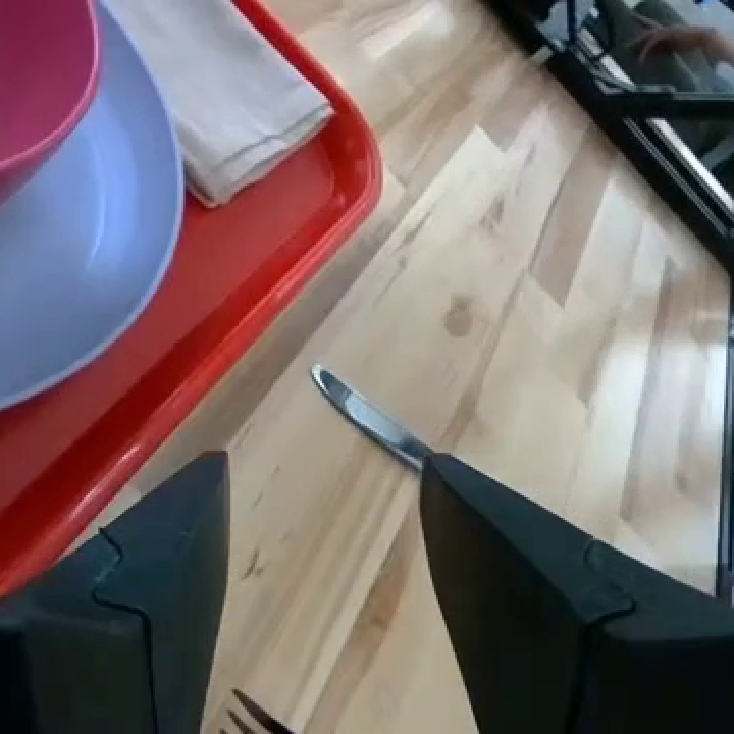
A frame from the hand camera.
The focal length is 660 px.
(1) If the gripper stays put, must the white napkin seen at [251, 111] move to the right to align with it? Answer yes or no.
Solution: yes
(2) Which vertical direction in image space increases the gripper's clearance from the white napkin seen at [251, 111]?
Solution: down
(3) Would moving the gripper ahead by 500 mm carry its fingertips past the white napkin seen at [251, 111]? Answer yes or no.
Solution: yes
